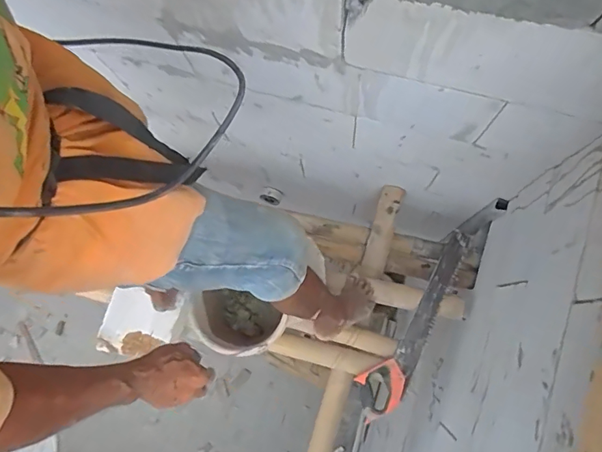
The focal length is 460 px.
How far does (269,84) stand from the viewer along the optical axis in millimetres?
953

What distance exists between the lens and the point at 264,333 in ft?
3.846

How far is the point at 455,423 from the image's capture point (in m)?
1.269

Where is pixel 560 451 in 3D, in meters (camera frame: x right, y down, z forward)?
(0.347, 0.300, 0.603)

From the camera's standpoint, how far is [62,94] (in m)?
0.431

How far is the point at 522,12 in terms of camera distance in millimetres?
548

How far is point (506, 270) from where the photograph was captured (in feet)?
3.963

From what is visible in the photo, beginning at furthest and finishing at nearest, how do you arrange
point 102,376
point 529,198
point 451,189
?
1. point 451,189
2. point 529,198
3. point 102,376

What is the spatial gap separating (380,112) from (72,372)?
712 mm

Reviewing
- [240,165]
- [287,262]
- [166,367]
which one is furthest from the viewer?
[240,165]

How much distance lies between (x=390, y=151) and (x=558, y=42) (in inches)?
21.93

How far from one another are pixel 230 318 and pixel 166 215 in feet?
2.464

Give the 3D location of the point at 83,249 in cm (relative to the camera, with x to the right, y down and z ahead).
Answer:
(-20.4, 2.2, 44.8)

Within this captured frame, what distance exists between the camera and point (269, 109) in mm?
1095

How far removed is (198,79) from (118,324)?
0.741 metres

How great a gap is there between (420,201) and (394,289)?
0.340 m

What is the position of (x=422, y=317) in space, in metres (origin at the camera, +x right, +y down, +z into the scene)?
(0.328, 0.248, 1.241)

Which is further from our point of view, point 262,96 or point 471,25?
point 262,96

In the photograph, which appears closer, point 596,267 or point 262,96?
point 596,267

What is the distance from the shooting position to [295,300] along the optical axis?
2.996ft

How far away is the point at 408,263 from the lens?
1432 millimetres

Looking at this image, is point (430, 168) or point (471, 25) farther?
point (430, 168)

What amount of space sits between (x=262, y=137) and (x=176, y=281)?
0.762 metres
